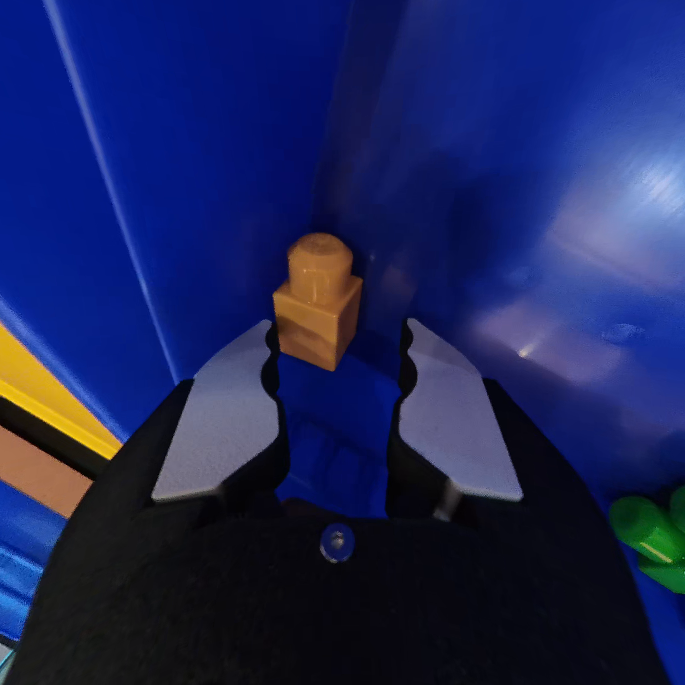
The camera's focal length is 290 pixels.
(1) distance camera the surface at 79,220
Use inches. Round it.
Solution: Approximately 2 inches
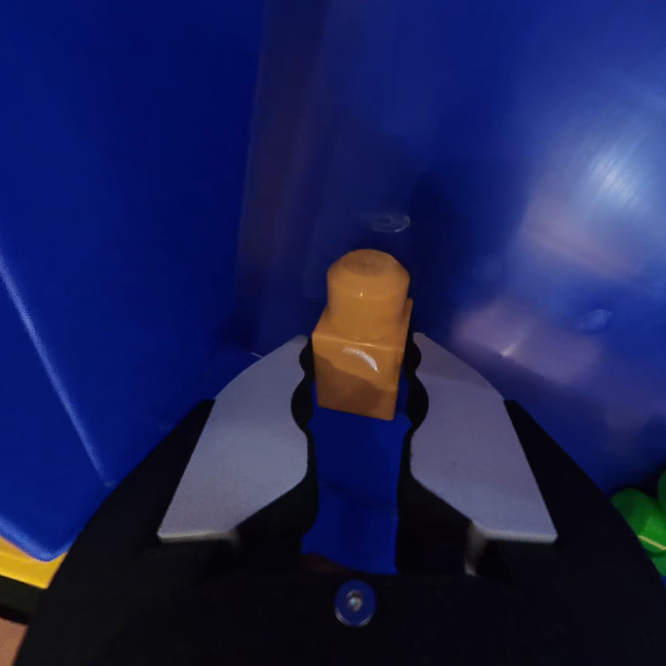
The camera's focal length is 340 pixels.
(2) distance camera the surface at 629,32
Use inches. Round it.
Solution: Approximately 3 inches
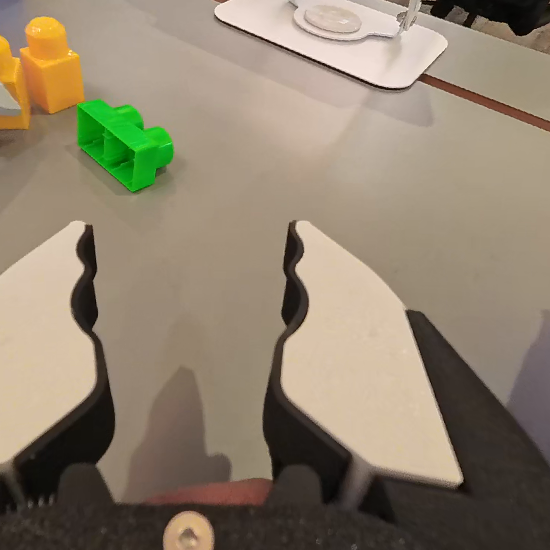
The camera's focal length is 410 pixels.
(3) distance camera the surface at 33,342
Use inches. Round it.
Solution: Approximately 3 inches
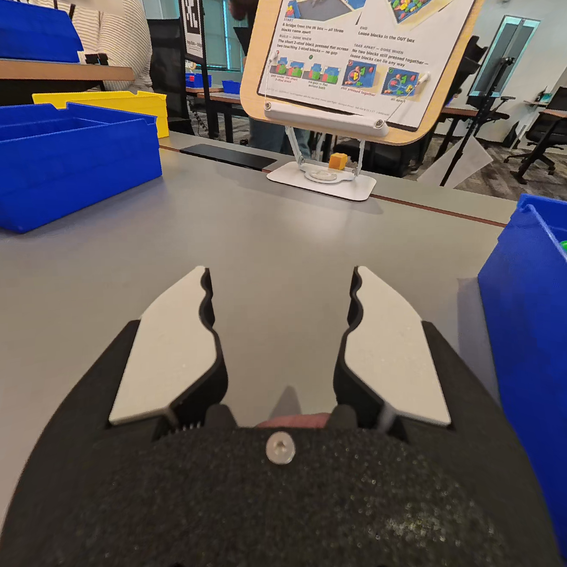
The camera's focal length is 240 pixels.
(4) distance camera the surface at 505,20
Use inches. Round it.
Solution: Approximately 44 inches
